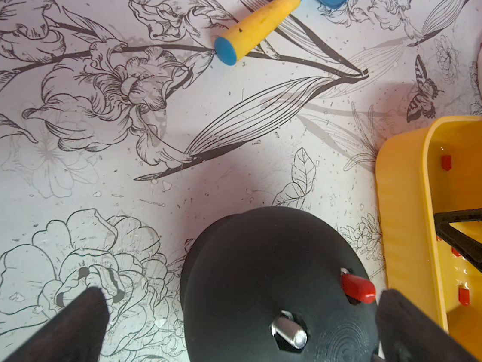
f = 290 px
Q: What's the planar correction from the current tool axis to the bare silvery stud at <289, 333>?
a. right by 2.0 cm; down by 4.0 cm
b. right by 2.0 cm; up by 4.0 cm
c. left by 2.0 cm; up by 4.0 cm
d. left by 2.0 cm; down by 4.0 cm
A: a
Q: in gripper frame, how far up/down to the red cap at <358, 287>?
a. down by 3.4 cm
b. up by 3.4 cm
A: a
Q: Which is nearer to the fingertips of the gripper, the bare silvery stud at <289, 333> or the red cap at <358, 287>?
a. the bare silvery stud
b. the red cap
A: a
